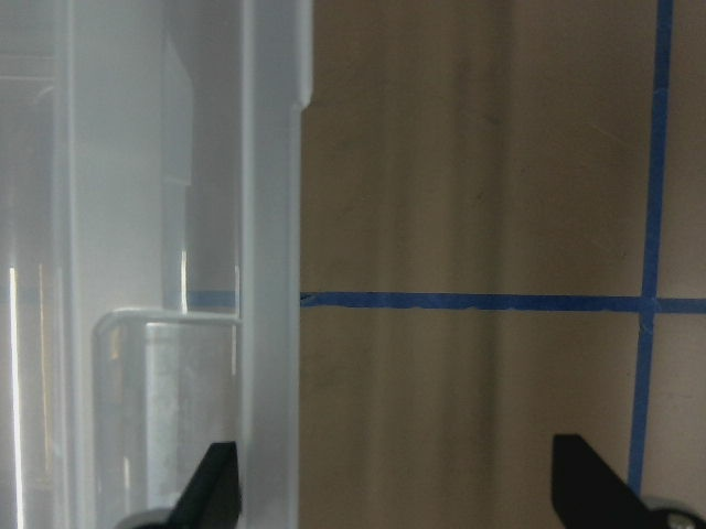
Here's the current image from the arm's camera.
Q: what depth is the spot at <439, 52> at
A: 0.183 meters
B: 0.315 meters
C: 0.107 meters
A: B
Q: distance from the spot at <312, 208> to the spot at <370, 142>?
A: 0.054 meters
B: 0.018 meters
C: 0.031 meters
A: A
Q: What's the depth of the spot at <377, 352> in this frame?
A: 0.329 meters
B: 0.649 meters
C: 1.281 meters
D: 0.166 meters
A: A
